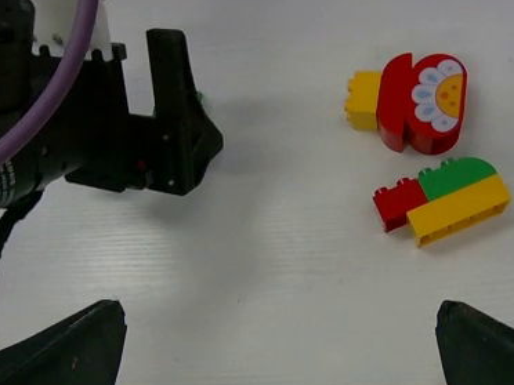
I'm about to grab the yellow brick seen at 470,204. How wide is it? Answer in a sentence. It's about 24 millimeters across.
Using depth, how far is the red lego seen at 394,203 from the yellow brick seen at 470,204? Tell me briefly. 48 millimeters or so.
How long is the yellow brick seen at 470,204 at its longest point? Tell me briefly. around 62 millimeters
